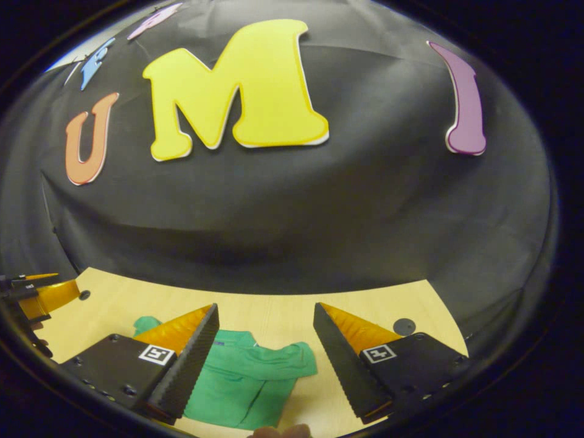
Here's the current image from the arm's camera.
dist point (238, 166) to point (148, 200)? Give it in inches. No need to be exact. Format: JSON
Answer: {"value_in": 9}
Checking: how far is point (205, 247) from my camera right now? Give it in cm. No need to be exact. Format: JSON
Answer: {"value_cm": 41}
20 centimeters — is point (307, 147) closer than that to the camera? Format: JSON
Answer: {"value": false}
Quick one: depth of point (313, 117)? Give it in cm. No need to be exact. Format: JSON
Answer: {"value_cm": 27}
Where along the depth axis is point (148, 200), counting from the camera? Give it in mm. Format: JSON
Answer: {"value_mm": 363}
